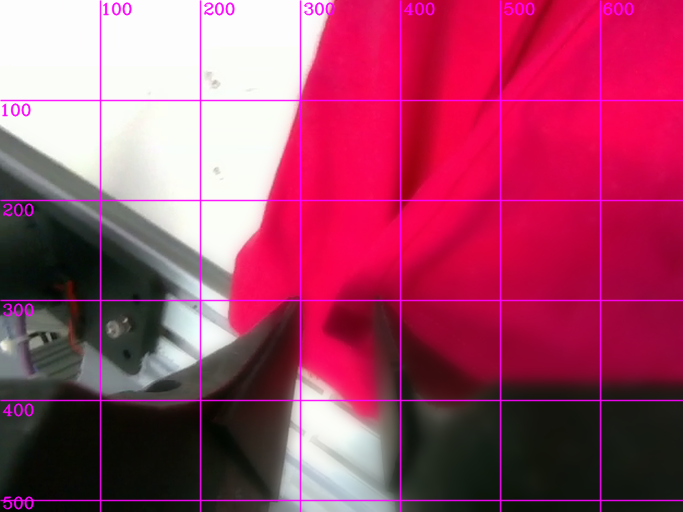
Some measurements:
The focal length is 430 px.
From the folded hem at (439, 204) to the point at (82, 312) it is 0.234 meters.
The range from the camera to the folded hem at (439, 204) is 0.144 meters.
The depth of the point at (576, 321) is 0.140 meters.
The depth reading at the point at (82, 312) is 0.266 meters.
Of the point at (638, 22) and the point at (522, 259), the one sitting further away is the point at (522, 259).
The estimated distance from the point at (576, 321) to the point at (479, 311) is 0.031 meters.
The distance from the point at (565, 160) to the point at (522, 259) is 0.034 meters.
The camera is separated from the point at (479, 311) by 0.150 meters.
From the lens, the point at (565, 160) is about 0.132 meters away.
